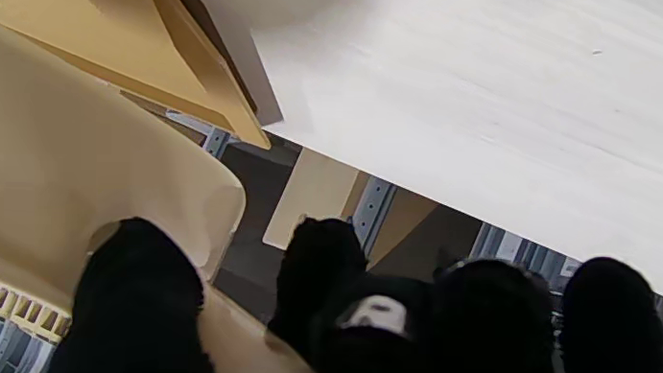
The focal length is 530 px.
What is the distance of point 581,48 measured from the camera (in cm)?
17.8

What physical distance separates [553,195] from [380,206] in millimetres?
281

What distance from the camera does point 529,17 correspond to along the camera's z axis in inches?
7.05

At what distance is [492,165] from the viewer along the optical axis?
318 mm

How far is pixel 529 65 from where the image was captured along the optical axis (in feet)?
0.669

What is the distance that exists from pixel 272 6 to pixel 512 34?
0.120 meters

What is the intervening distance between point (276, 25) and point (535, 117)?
0.446 feet

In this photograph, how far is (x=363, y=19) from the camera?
0.234m

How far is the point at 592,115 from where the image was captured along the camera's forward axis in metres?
0.215

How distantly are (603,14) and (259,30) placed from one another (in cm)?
18.2

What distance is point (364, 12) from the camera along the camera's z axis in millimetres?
229

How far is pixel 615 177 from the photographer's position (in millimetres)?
260

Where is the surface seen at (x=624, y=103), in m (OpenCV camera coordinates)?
(0.116, -0.033, 0.196)

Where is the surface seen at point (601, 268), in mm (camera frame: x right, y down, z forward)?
(51, 15, 92)

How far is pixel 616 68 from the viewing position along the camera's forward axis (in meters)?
0.179

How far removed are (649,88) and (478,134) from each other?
4.42 inches

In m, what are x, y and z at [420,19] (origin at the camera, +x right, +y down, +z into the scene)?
(0.036, -0.066, 0.213)
